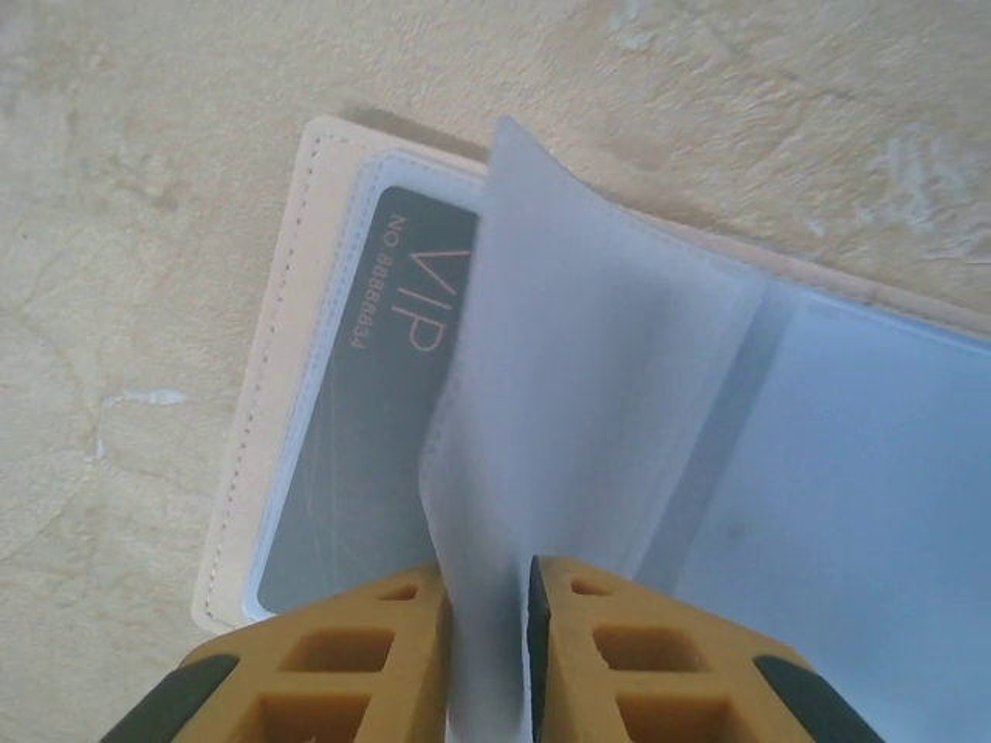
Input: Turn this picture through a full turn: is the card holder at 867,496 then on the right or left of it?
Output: right
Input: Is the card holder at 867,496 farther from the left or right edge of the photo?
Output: left
